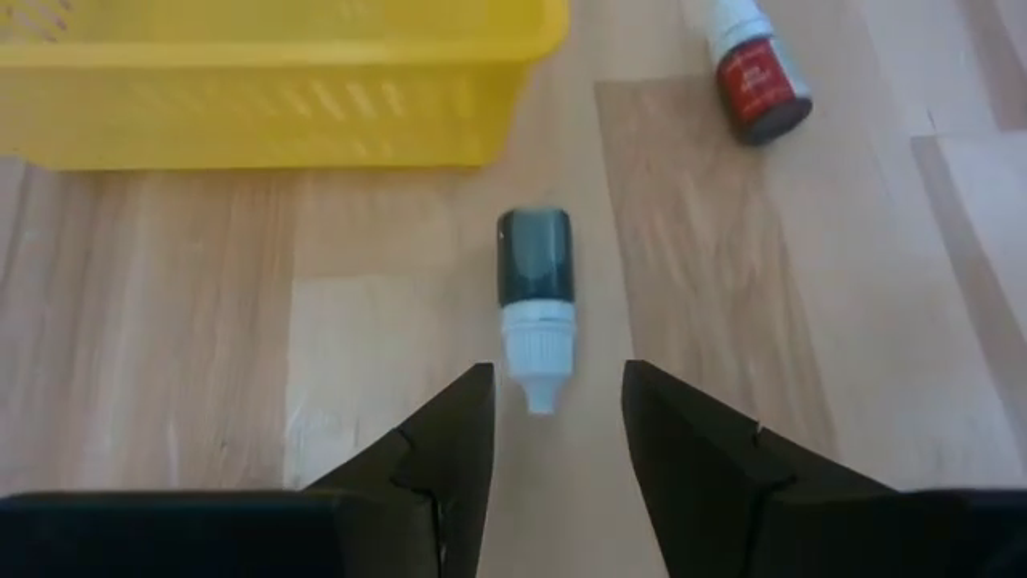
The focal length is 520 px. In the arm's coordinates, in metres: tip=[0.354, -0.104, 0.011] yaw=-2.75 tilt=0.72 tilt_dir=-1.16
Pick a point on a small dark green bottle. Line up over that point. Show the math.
Small dark green bottle: pixel (535, 273)
Spot straight below the gripper: (561, 395)
Error right in the picture: about -0.006 m
Error up in the picture: about 0.026 m
Picture right, in the arm's axes = (cos(yaw), sin(yaw)) = (cos(-2.75), sin(-2.75)) = (-0.924, -0.382)
Picture up, in the arm's axes = (-sin(yaw), cos(yaw)) = (0.382, -0.924)
Move = error right * picture right + error up * picture up = -0.006 * (-0.924, -0.382) + 0.026 * (0.382, -0.924) = (0.015, -0.022) m
Goal = tip + move = (0.354, -0.104) + (0.015, -0.022) = (0.369, -0.126) m
Distance to move = sqrt(0.015^2 + (-0.022)^2) = 0.027 m
Lined up already (within 0.02 m)? 0.027 >= 0.02, so no
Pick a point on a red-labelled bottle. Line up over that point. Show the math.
Red-labelled bottle: pixel (755, 73)
Spot straight below the gripper: (561, 395)
Error right in the picture: about 0.054 m
Error up in the picture: about 0.084 m
Picture right, in the arm's axes = (cos(yaw), sin(yaw)) = (cos(-2.75), sin(-2.75)) = (-0.924, -0.382)
Picture up, in the arm's axes = (-sin(yaw), cos(yaw)) = (0.382, -0.924)
Move = error right * picture right + error up * picture up = 0.054 * (-0.924, -0.382) + 0.084 * (0.382, -0.924) = (-0.018, -0.098) m
Goal = tip + move = (0.354, -0.104) + (-0.018, -0.098) = (0.336, -0.202) m
Distance to move = sqrt((-0.018)^2 + (-0.098)^2) = 0.100 m
Lined up already (within 0.02 m)? 0.100 >= 0.02, so no
